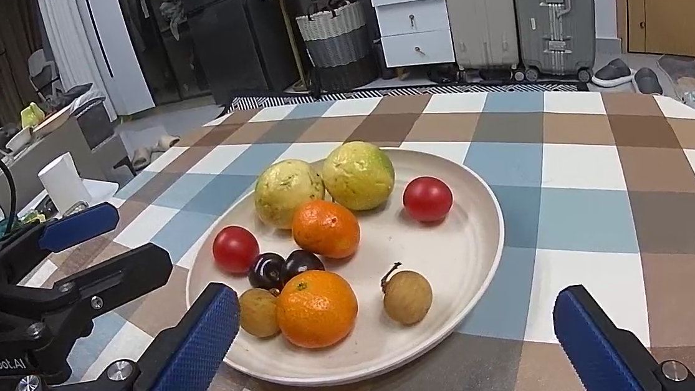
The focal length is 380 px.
To make the orange located at x=318, y=305's bounding box enclose the smaller red tomato located at x=429, y=201 as well, do you extend it on the right or left side?
Answer:
right
To carry the small brown round fruit located at x=259, y=319 over to the smaller red tomato located at x=429, y=201, should the arm head toward the right side of the frame?
Answer:
yes
If a crop mistakenly cut the part of the round cream plate located at x=457, y=254 out of the photo, which half was removed, right or left?
Answer:
right
